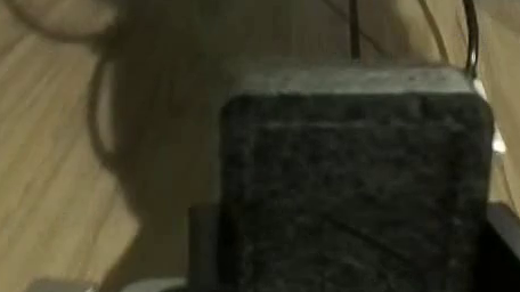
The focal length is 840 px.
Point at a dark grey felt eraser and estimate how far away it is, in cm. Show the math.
Position in the image: (358, 140)
Endpoints: (220, 250), (473, 250)
Apparent span = 473 - 220 = 253 px
True span ≈ 4.7 cm
Depth = focal length * true span / apparent span = 840 * 4.7 / 253 = 15.6 cm
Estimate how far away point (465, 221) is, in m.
0.15
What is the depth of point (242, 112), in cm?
15.2
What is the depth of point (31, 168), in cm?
61.2
